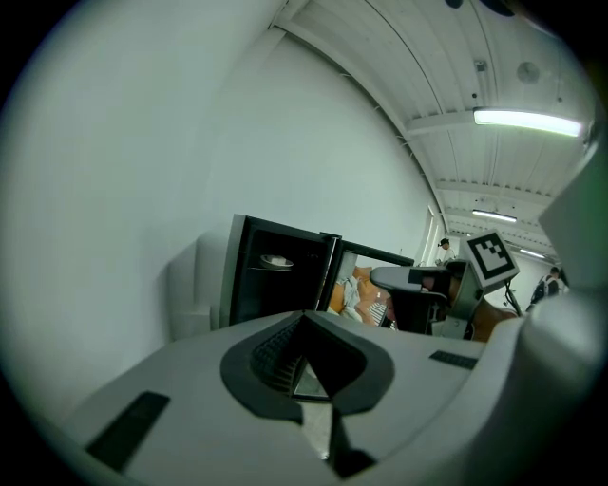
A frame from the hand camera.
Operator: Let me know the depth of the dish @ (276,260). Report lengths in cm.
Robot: 60.0 cm.
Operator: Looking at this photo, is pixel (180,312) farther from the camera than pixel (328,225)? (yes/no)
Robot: No.
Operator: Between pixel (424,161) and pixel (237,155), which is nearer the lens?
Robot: Pixel (237,155).
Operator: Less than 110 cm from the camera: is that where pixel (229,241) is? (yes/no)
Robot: Yes.
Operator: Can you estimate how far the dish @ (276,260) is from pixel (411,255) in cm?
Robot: 293.1 cm.
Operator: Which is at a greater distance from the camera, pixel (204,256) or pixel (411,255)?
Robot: Pixel (411,255).
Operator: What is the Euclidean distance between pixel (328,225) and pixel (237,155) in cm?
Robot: 80.4 cm.
